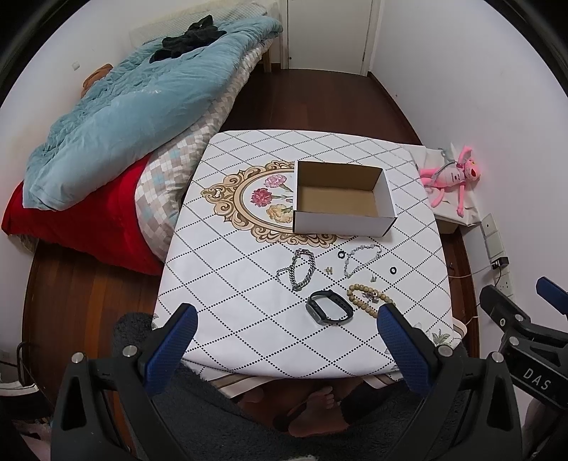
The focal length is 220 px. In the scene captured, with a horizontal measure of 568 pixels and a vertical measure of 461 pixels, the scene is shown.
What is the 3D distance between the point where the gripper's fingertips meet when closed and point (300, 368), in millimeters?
225

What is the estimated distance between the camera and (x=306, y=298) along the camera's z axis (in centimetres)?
33.9

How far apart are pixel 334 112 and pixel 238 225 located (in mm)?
1312

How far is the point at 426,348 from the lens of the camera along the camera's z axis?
67 mm

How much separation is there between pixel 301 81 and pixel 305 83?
0.062 metres

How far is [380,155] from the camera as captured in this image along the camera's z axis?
492 millimetres

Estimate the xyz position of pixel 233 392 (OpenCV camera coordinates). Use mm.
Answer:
(-90, 259, 299)

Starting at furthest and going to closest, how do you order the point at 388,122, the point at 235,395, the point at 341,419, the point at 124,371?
1. the point at 388,122
2. the point at 341,419
3. the point at 235,395
4. the point at 124,371

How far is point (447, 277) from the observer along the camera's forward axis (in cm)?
34.4

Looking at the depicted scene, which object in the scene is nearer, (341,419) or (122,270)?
(341,419)

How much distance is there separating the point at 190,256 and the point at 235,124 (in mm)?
1164

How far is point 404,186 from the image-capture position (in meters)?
0.445

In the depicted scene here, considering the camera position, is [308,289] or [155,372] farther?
[308,289]

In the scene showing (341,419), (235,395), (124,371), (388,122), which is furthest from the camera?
(388,122)

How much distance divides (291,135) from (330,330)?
46.3 cm

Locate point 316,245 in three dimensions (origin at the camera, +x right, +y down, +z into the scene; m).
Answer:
(0.054, 0.008, 0.380)

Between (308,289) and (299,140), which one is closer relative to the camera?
(308,289)

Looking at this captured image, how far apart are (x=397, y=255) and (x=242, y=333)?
0.997 feet

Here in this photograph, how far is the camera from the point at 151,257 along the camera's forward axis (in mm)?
505

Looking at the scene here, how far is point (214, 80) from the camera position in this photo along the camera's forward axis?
525 mm

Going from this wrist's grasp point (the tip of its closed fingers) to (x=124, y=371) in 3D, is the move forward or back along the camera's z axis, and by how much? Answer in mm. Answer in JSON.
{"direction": "back", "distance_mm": 81}

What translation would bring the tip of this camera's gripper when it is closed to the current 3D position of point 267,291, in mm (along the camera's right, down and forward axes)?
(-30, 47, 213)

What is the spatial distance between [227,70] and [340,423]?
114.4cm

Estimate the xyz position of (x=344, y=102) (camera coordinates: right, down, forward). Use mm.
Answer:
(441, -1054, 1377)

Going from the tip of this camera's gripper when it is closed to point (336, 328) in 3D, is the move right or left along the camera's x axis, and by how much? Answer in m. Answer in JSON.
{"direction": "right", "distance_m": 0.078}

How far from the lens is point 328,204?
1.368 feet

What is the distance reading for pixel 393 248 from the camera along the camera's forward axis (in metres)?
0.376
